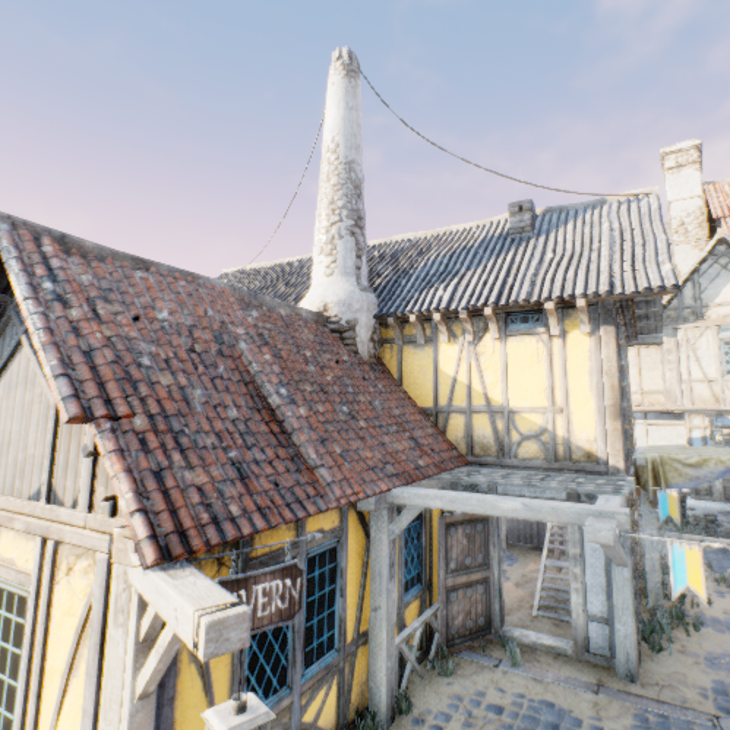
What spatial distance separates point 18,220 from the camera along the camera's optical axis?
4.81 meters

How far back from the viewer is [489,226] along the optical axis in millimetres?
11714

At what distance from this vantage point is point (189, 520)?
3745 millimetres

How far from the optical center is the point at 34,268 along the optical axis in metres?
4.57

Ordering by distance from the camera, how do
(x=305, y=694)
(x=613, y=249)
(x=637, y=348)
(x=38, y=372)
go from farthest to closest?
1. (x=637, y=348)
2. (x=613, y=249)
3. (x=305, y=694)
4. (x=38, y=372)

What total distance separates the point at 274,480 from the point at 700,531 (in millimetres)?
16138

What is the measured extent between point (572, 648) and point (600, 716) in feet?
4.83

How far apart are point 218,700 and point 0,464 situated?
3126 mm

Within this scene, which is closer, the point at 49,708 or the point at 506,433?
the point at 49,708

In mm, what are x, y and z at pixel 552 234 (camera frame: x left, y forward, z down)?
(-4157, 9995, -2899)

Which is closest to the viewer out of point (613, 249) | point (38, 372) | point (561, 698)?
point (38, 372)

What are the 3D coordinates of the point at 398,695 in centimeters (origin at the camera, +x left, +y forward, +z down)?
(-47, 655, 438)

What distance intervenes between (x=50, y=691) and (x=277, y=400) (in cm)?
315

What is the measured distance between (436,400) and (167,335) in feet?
18.1

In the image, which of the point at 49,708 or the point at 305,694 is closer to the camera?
the point at 49,708

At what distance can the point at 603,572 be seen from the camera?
7678mm

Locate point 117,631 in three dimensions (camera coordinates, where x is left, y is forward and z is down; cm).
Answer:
(184, 374, 198)

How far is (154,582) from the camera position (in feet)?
10.6

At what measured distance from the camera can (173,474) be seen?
397 centimetres

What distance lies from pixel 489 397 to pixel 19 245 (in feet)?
24.0

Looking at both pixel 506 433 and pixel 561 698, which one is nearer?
pixel 561 698

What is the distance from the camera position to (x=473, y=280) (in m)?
9.52

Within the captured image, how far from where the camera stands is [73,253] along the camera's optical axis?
17.1 ft
